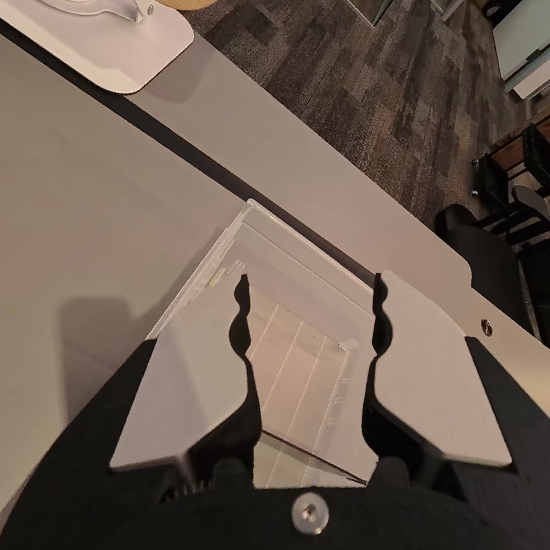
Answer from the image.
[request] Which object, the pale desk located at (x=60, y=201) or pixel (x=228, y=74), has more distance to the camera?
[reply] pixel (x=228, y=74)
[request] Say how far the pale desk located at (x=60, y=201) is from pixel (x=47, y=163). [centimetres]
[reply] 3.6 cm
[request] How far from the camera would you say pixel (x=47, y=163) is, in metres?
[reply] 0.308 m
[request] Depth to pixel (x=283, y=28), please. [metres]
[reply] 1.743 m
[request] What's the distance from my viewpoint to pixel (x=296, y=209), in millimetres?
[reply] 411 mm
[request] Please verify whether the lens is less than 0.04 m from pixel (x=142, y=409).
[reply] no
